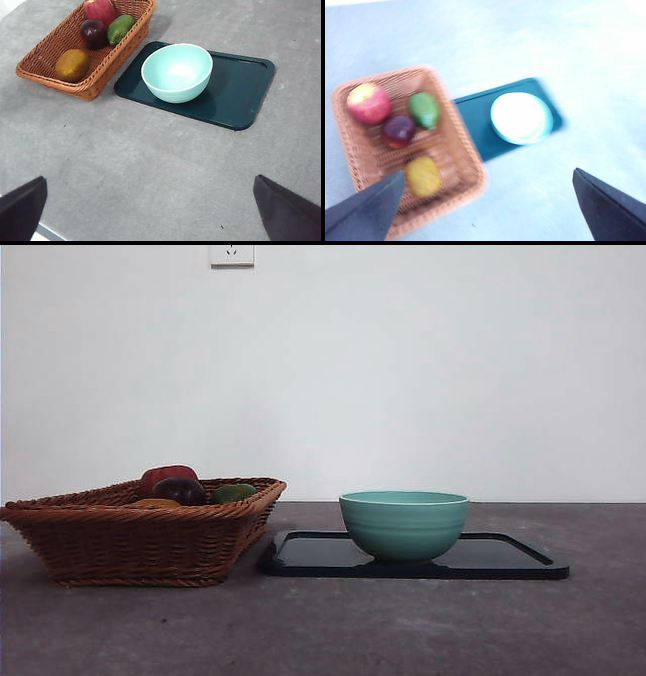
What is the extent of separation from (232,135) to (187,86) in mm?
129

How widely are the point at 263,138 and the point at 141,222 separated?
216mm

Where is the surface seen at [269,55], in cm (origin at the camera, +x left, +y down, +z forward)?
(-20.2, -11.9, 53.1)

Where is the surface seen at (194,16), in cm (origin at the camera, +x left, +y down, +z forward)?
(-7.9, -24.0, 65.4)

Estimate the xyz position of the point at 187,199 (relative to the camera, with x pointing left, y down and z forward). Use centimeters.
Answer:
(-3.7, 10.7, 38.8)

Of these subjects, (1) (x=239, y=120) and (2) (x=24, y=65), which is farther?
(2) (x=24, y=65)

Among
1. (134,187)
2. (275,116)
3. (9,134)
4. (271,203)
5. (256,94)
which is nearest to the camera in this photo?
(271,203)

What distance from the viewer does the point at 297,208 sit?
93 millimetres

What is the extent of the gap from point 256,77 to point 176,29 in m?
0.23

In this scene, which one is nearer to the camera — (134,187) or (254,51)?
(134,187)

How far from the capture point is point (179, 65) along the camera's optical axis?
0.52m

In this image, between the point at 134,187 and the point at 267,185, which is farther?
the point at 134,187

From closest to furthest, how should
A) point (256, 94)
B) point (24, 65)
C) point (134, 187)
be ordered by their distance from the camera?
1. point (134, 187)
2. point (256, 94)
3. point (24, 65)

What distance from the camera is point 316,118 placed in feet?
1.42

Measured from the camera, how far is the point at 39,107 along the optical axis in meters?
0.56

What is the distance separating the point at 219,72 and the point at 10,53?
527 millimetres

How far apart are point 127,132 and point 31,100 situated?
240 millimetres

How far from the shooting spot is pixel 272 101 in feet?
1.52

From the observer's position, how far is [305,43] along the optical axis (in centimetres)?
53.4

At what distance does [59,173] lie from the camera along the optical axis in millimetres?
449

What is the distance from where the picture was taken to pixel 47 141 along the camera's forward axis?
49.6 centimetres

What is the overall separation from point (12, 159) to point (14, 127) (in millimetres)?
76

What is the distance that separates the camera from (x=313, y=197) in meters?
0.36
